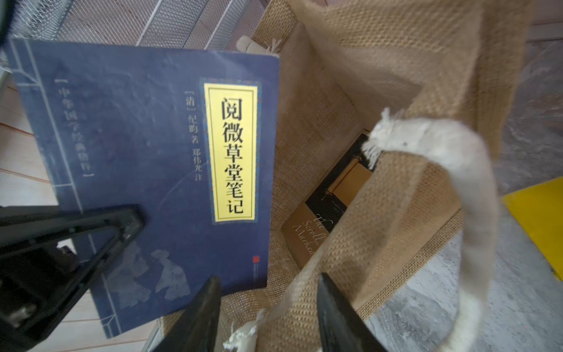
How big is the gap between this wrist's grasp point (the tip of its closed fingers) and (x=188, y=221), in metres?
0.07

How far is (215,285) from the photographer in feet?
0.29

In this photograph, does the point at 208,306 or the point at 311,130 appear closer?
the point at 208,306

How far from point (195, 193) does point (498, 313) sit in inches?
11.37

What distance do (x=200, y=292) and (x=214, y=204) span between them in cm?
5.7

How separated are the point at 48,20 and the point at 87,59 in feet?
0.92

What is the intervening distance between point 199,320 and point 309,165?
23.8cm

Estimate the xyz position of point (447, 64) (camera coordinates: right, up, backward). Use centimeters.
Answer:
(6.5, 3.8, -7.3)

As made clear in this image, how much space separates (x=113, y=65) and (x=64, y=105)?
0.101ft

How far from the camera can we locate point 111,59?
0.10m

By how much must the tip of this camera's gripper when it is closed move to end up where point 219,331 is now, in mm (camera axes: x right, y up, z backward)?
(-37, -55, -46)

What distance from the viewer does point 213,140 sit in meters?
0.12

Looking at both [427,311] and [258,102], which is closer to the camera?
[258,102]

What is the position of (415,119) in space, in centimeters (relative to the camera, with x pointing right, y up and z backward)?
(5.4, 1.9, -7.3)

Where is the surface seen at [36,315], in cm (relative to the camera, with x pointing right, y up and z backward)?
(-10.7, -6.1, -9.0)

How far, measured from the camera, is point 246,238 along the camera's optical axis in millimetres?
146

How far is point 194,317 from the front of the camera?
2.69 inches

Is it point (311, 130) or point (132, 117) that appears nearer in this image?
point (132, 117)

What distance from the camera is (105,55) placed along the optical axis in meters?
0.10

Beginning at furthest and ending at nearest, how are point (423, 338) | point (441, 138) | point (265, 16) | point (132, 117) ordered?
point (423, 338), point (265, 16), point (132, 117), point (441, 138)

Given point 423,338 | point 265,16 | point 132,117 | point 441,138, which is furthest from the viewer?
point 423,338

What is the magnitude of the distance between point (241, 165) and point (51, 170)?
0.10 m

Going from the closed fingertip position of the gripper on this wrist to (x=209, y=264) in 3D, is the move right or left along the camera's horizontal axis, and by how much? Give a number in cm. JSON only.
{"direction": "left", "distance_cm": 4.5}

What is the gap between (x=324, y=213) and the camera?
28.7cm

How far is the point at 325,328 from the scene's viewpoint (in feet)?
0.27

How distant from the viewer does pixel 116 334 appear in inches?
5.04

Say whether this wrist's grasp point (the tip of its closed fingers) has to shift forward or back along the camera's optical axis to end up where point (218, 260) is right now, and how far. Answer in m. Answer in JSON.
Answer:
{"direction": "forward", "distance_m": 0.049}
